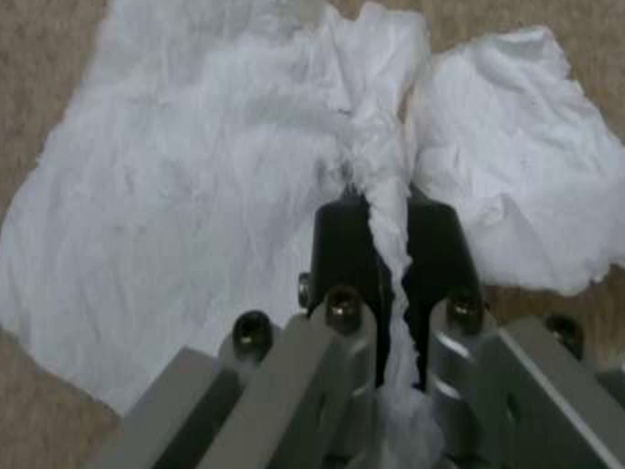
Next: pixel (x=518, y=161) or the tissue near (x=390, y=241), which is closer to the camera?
the tissue near (x=390, y=241)
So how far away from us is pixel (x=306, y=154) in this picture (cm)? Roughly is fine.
14 cm
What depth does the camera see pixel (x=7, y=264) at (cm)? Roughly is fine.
15 cm
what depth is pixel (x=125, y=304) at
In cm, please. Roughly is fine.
14 cm
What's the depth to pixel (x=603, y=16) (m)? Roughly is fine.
0.16 m
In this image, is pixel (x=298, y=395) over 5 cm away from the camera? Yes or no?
yes
